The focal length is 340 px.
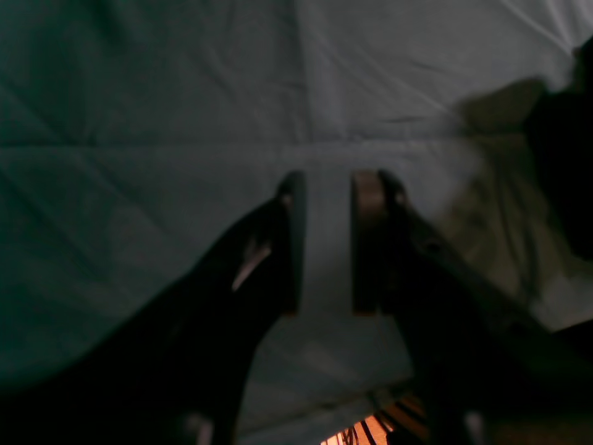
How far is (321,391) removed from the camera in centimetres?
20.4

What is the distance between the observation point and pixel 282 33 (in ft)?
0.772

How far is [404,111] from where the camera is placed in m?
0.246

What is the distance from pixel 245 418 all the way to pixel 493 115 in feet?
0.946

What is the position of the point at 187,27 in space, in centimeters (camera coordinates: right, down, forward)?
(-6.7, -12.3, 22.2)

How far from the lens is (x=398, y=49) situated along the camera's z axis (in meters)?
0.253

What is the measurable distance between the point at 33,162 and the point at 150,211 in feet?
0.202

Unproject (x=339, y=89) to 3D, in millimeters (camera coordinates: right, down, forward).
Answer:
(31, -95, 237)

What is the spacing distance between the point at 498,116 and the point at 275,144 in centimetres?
19.3

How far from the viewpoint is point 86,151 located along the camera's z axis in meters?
0.200

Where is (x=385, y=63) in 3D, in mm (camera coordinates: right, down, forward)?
(68, -120, 249)

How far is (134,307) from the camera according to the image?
193 mm

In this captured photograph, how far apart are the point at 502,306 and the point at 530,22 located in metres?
0.359

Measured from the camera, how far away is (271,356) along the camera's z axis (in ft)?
0.662

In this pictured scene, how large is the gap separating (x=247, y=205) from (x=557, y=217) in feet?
0.852

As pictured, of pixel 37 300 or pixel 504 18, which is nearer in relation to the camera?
pixel 37 300

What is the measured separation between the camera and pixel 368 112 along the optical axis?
0.785 feet

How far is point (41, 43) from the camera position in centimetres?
20.4

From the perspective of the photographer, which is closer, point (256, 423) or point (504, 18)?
point (256, 423)

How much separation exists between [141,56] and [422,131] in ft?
0.630

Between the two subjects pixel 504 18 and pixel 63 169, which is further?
pixel 504 18
